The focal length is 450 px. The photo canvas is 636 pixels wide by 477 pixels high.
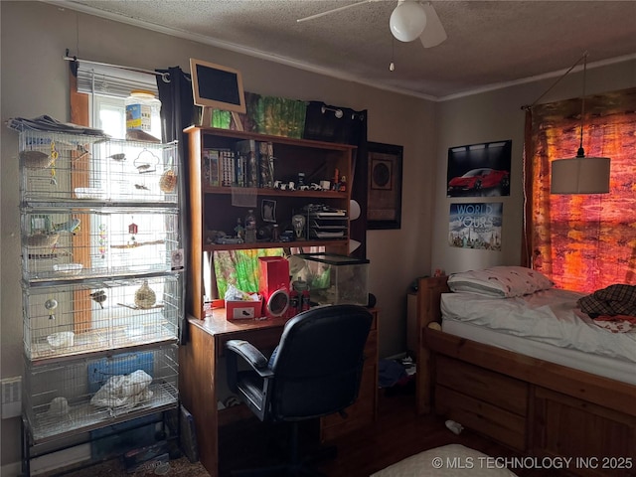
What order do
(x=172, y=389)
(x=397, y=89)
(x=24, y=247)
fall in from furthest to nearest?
(x=397, y=89)
(x=172, y=389)
(x=24, y=247)

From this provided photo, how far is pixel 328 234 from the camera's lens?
295cm

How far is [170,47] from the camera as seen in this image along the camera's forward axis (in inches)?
104

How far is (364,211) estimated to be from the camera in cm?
357

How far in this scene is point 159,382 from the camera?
262cm

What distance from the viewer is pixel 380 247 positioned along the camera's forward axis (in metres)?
3.90

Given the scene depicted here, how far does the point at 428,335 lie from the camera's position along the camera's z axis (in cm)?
297

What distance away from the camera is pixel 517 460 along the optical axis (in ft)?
8.22

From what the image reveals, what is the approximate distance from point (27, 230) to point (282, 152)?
156cm

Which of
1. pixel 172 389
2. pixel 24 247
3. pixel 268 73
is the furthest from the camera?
pixel 268 73

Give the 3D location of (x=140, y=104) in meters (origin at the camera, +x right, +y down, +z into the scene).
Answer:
(-0.93, -0.70, 2.35)

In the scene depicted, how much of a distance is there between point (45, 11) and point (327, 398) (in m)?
2.37

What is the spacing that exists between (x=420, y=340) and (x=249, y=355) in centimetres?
139

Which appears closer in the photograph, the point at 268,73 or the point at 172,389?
the point at 172,389

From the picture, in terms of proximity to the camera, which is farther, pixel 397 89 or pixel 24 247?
pixel 397 89

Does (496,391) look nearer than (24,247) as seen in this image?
No

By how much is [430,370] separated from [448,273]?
136 cm

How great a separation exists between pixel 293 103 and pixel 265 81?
9.4 inches

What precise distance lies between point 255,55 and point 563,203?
8.11ft

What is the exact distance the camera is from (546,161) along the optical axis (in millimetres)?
3428

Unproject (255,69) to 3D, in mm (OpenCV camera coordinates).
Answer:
(-419, -1142, 3020)

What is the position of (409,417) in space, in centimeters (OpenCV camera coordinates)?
(62, 120, 300)

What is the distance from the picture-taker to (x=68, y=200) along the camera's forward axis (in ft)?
6.99
